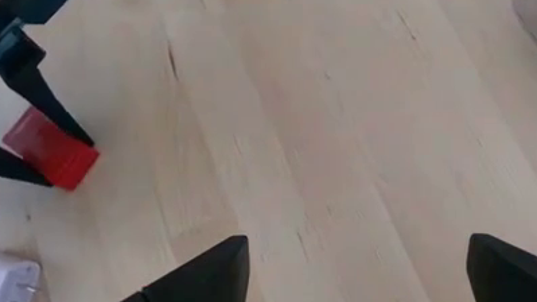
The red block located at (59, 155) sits 11.7 inches from the camera.
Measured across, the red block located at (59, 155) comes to 1.2 inches.
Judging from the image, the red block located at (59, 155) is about 2.3 inches long.
